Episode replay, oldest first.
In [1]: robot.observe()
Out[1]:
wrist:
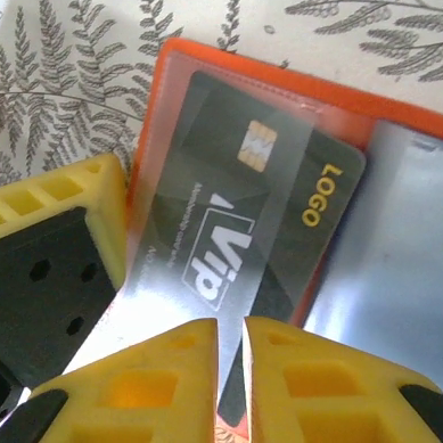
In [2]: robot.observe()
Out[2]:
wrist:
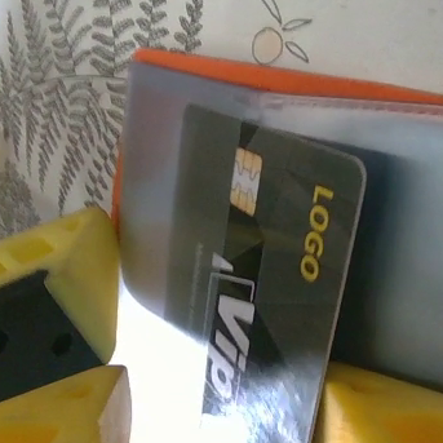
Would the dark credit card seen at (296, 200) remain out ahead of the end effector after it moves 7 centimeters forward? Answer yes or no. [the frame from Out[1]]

No.

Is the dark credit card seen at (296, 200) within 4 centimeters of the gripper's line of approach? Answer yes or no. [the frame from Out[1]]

Yes.

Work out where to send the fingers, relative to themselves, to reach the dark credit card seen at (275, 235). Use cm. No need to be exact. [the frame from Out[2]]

Right: 1 centimeter / up: 3 centimeters / forward: 1 centimeter.

